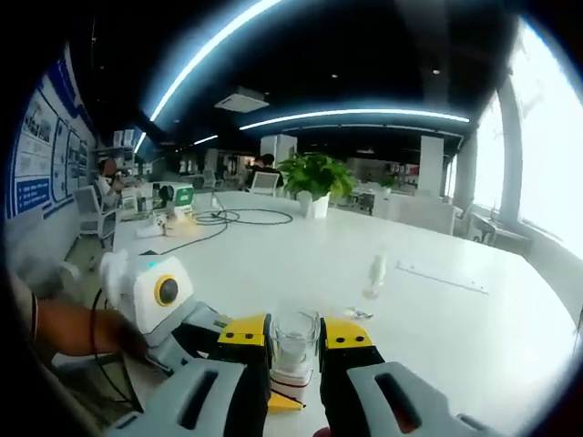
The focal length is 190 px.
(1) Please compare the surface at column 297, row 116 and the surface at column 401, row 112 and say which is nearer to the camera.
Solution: surface at column 401, row 112
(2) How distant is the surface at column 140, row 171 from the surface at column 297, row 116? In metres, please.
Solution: 4.40
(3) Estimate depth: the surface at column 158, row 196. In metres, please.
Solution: 0.98
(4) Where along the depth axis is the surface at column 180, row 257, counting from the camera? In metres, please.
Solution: 0.41
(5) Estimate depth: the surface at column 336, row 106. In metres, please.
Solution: 3.36
